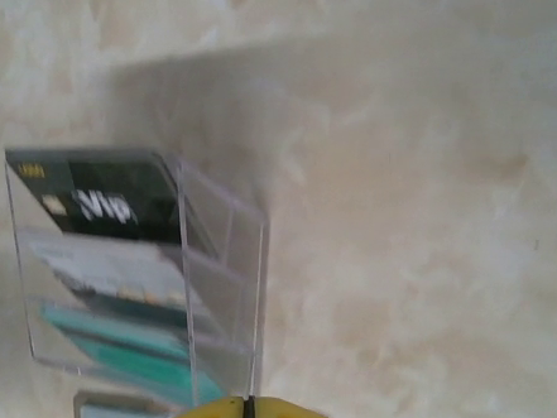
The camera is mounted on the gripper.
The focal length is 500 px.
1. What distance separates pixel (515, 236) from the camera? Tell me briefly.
Pixel (515, 236) is at a depth of 182 mm.
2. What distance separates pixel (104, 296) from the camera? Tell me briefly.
Pixel (104, 296) is at a depth of 224 mm.
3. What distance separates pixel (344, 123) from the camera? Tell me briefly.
Pixel (344, 123) is at a depth of 213 mm.
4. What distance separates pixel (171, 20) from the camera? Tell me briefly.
Pixel (171, 20) is at a depth of 256 mm.
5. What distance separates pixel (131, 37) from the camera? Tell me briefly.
Pixel (131, 37) is at a depth of 268 mm.
